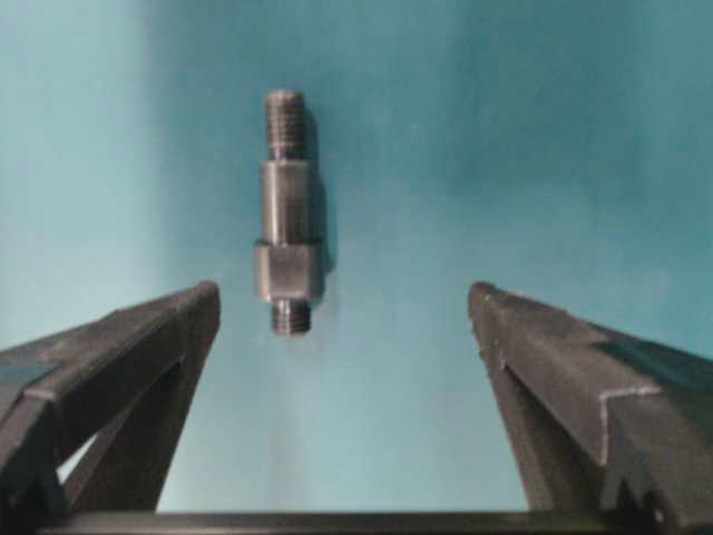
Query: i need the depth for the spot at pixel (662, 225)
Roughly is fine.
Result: 235 mm
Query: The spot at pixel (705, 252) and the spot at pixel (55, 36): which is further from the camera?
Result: The spot at pixel (705, 252)
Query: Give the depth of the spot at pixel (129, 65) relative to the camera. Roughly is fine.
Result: 201 mm
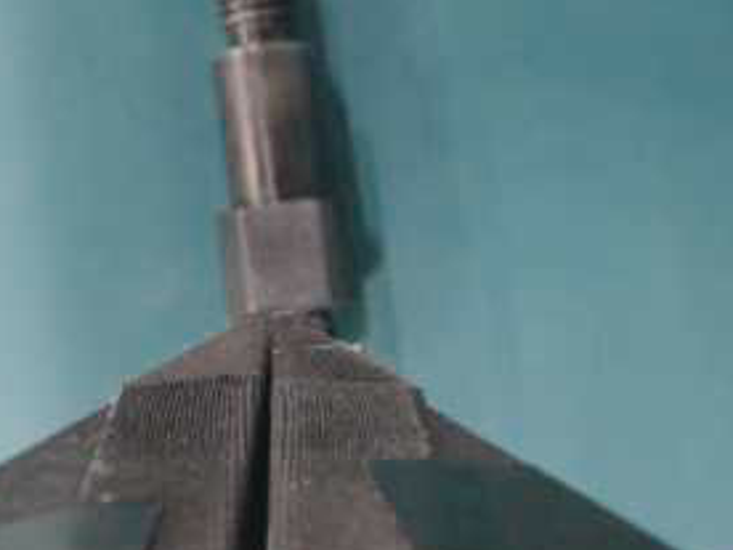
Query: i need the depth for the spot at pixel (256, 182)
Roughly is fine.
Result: 254 mm
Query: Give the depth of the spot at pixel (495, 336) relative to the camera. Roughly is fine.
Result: 265 mm
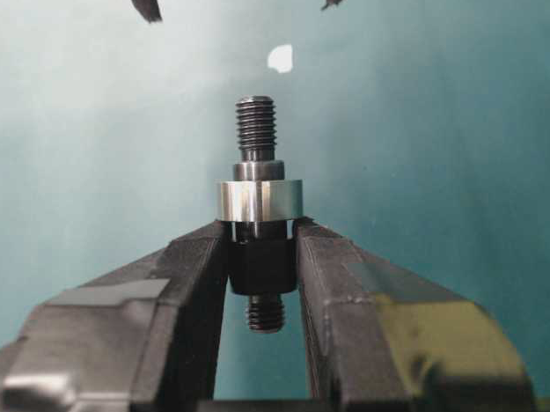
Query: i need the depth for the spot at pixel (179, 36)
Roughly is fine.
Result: 244 mm
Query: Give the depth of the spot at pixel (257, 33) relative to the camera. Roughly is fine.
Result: 241 mm
